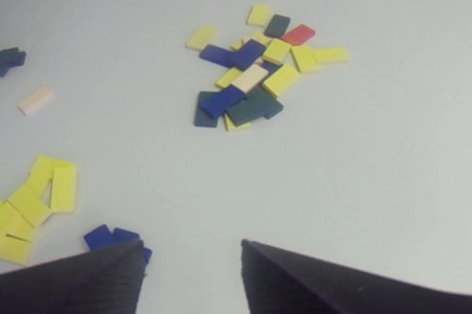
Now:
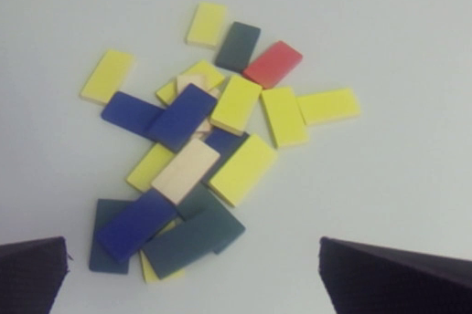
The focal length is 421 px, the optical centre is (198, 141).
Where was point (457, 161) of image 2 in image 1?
[413, 87]
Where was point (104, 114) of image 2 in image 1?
[201, 55]
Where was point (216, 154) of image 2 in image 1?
[266, 71]
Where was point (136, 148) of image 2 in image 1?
[220, 70]
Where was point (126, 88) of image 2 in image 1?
[213, 42]
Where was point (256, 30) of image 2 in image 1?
[288, 18]
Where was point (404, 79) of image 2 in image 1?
[379, 46]
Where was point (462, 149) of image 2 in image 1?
[417, 82]
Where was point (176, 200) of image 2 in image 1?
[244, 90]
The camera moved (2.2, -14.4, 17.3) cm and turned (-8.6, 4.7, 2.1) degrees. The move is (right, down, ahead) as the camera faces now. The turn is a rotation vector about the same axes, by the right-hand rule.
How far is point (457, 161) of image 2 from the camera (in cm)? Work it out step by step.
In image 1: (413, 87)
Lens distortion: too large to triangulate
Depth ≈ 24.9 cm
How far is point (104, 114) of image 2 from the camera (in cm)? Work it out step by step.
In image 1: (201, 55)
Lens distortion: small
Corrected for the turn = (201, 55) rotated by (8.6, -4.7, -2.1) degrees = (161, -13)
Disparity in y = -13 - 114 = -127 px
Pixels from centre = -13 - 141 = -154 px
Depth = (focal length · move down - pixels from centre · move ahead) / disparity = (421 · (-14.4) - (-154) · 17.3) / (-127) = (-6062.4 - (-2664.2)) / (-127) = -3398.2 / (-127) = 26.8 cm
